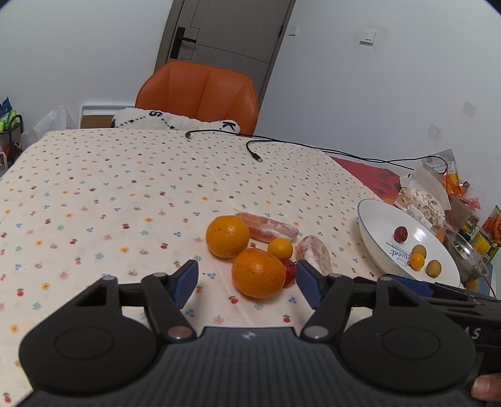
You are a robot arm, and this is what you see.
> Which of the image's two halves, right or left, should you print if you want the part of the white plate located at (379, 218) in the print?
right
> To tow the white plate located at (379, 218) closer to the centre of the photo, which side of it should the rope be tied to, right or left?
left
